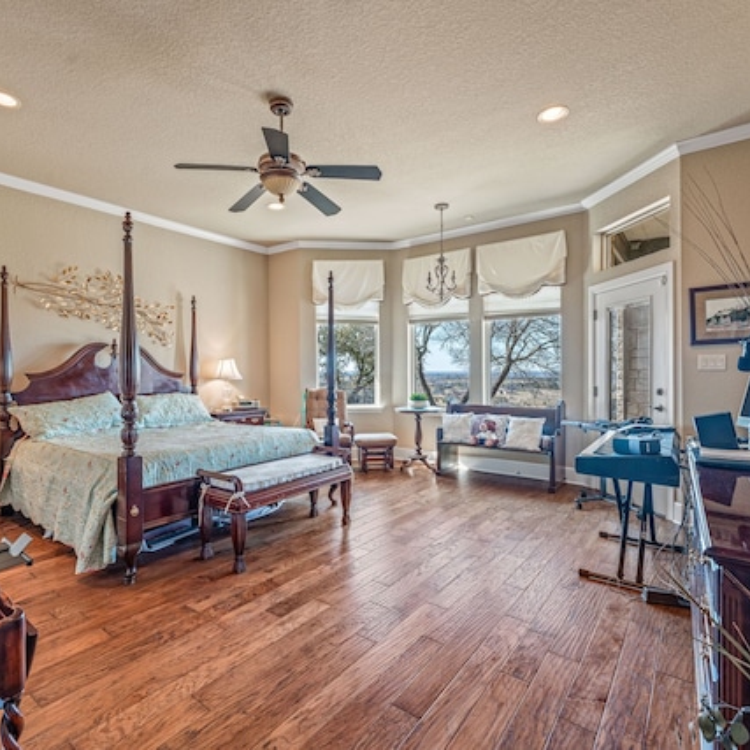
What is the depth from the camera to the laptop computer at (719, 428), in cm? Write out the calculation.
Opposite edges: (695, 430), (737, 431)
Real span parallel to the image plane: about 21.0 cm
Span in the image = sqrt((737 - 695)^2 + (431 - 430)^2) = 42 px
Focal length: about 470 px
Distance from the camera = focal length * real span / span in the image = 470 * 21.0 / 42 = 235.0 cm
